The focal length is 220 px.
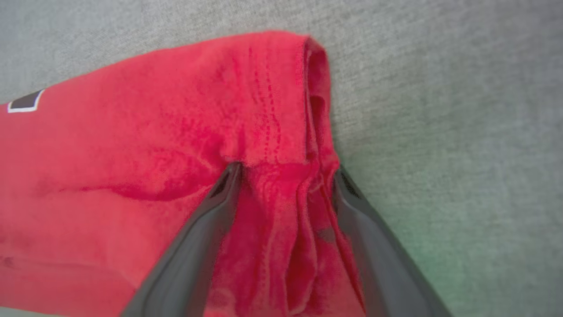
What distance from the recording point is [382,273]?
0.061 meters

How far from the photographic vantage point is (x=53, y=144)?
15.3cm

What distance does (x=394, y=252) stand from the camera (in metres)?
0.064

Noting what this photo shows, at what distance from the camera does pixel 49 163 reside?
15.3 centimetres

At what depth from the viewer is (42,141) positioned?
0.156 metres

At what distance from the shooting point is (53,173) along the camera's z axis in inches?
5.95

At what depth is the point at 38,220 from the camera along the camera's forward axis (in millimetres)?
150

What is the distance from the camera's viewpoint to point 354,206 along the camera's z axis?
8.1 centimetres
